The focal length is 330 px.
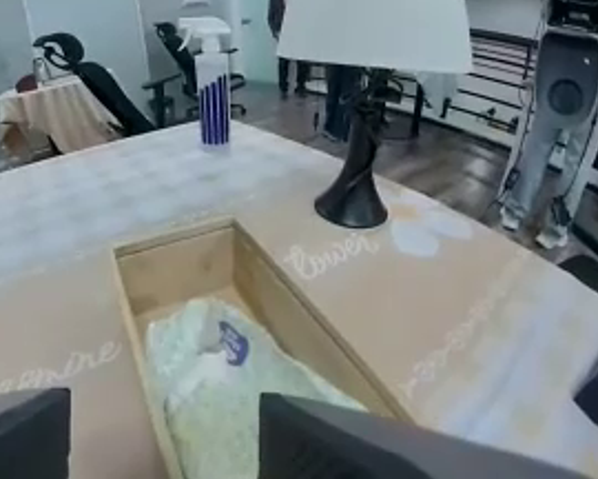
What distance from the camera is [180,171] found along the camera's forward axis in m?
0.545

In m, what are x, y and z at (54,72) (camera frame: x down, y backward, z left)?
(-1.562, -2.237, 2.055)

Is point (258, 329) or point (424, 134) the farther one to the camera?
point (424, 134)

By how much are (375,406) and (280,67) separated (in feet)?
15.316

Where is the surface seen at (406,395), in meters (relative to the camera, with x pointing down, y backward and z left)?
(0.116, -0.259, -0.087)

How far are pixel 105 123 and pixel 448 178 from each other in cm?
259.7

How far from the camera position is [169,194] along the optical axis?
0.477m

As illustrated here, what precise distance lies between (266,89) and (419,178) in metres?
2.852

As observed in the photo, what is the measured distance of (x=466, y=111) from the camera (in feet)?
10.803

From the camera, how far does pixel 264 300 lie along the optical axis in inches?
10.73

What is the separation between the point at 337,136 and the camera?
10.078ft

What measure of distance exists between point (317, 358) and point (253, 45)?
465.2cm

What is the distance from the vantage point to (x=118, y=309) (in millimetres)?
281

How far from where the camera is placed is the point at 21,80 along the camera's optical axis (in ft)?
5.592

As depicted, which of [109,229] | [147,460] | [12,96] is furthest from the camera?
[12,96]

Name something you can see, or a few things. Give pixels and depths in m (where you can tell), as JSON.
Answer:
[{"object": "tissue pack", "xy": [227, 415], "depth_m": 0.161}, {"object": "holder", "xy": [149, 318]}]

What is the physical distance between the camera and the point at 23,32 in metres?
2.028

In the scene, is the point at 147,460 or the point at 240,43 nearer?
the point at 147,460
